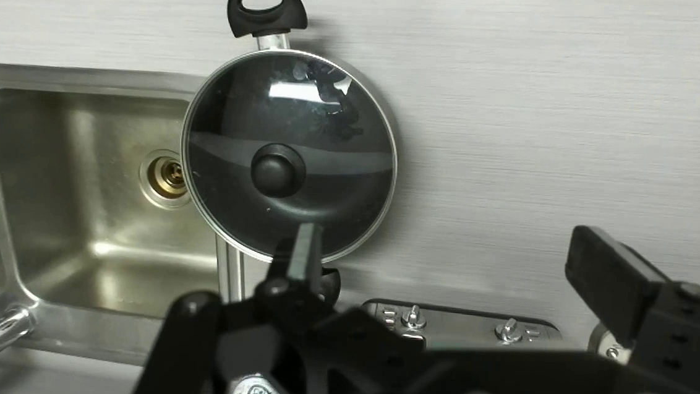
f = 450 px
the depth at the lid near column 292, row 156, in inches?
18.1 inches

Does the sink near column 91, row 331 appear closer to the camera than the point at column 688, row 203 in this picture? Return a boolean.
False

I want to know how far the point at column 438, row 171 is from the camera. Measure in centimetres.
58.2 centimetres

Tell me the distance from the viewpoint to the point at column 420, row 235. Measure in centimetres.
61.8 centimetres

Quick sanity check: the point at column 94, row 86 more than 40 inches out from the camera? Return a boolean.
False

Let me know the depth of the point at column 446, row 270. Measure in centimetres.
63.1 centimetres

